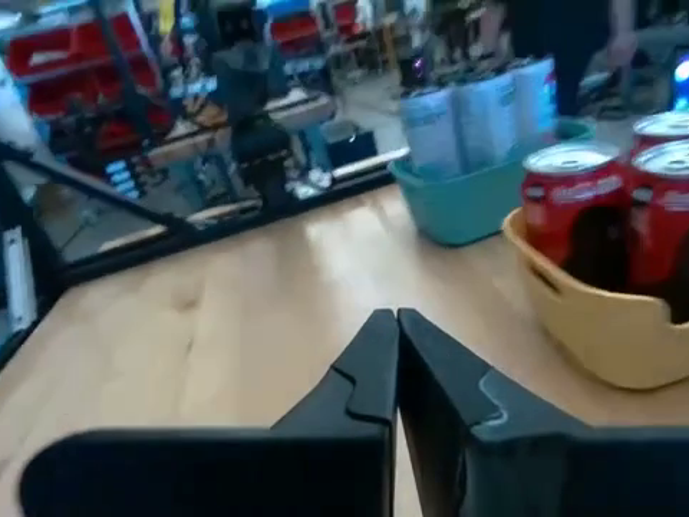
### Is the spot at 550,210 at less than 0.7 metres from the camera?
yes

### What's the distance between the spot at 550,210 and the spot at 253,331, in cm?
About 28.4 centimetres.

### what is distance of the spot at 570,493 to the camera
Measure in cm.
Looks like 3.7 centimetres.

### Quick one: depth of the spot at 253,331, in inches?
Roughly 17.5 inches.

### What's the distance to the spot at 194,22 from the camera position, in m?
Approximately 0.477 metres.

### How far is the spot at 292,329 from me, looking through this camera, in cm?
It's roughly 43.0 centimetres from the lens.

